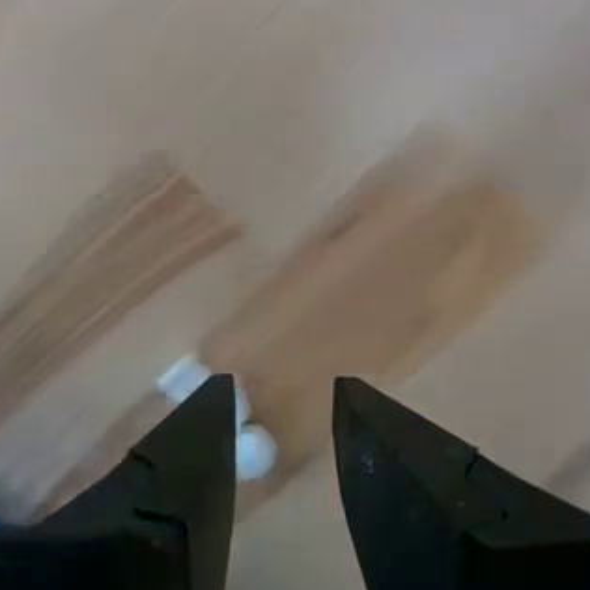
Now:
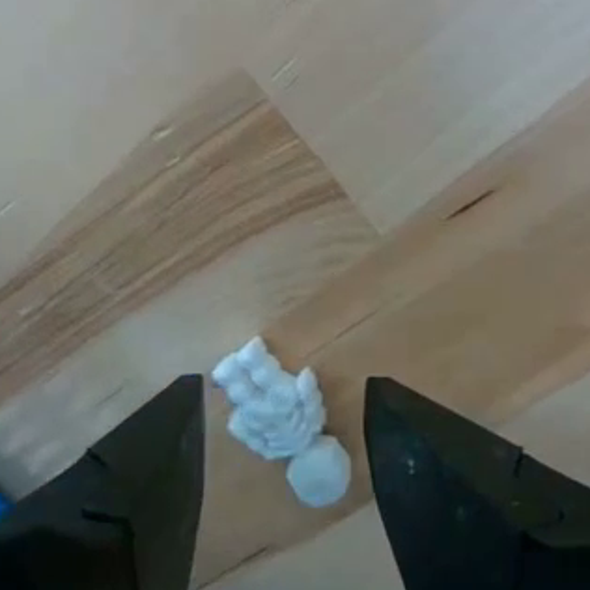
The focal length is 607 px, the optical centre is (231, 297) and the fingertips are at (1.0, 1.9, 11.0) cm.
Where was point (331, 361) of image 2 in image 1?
[249, 364]
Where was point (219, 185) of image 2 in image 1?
[149, 235]
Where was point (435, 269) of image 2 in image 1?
[319, 282]
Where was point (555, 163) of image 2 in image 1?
[393, 195]
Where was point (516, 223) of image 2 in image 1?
[372, 241]
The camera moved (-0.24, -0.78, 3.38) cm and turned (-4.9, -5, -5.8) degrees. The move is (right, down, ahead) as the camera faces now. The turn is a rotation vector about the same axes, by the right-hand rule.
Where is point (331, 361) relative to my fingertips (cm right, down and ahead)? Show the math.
Match in image 1: (249, 364)
Lens distortion: small
Corrected for the turn = (249, 364) rotated by (4.9, 5, 5.8) degrees = (298, 316)
Shift in y = 316 - 361 = -45 px
Pixels from centre = 316 - 297 = 19 px
Depth = (focal length * move down - pixels from centre * move ahead) / shift = (607 * (-0.78) - 19 * 3.38) / (-45) = (-473.46 - 64.22) / (-45) = -537.68 / (-45) = 11.9 cm
Right of the camera = (x - centre x) * depth / focal length = (331 - 231) * 11.9 / 607 = 2.0 cm
Down from the camera = (y - centre y) * depth / focal length = (361 - 297) * 11.9 / 607 = 1.3 cm
Offset = (right, down, depth) - fingertips = (2.0, 1.3, 11.9) - (1.0, 1.9, 11.0) = (1.0, -0.6, 0.9) cm
Would the fingertips close on that exact spot? maybe
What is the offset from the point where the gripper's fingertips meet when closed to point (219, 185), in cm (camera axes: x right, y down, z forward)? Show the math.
Match in image 1: (149, 235)
Lens distortion: small
Corrected for the turn = (149, 235) rotated by (4.9, 5, 5.8) degrees = (211, 177)
Shift in x = 211 - 219 = -8 px, too small to triangulate
Depth by eye ~ 11.5 cm
Right of the camera = (x - centre x) * depth / focal length = (219 - 231) * 11.5 / 607 = -0.2 cm
Down from the camera = (y - centre y) * depth / focal length = (185 - 297) * 11.5 / 607 = -2.1 cm
Offset = (right, down, depth) - fingertips = (-0.2, -2.1, 11.5) - (1.0, 1.9, 11.0) = (-1.2, -4.0, 0.5) cm
Would the fingertips close on that exact spot? no
